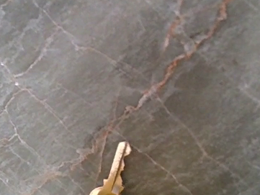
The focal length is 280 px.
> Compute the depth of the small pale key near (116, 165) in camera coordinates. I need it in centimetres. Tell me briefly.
The small pale key near (116, 165) sits 8.7cm from the camera.
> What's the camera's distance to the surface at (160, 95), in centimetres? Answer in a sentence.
Seen from the camera, the surface at (160, 95) lies at a depth of 8.1cm.
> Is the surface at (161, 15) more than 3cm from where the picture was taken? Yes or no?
yes
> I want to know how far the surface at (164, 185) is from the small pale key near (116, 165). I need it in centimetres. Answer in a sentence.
Taking depth into account, the surface at (164, 185) and the small pale key near (116, 165) are 1.6cm apart.
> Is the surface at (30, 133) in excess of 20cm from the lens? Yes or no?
no
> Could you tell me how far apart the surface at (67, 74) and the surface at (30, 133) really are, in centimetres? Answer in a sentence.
The vector from the surface at (67, 74) to the surface at (30, 133) has a length of 2.5cm.
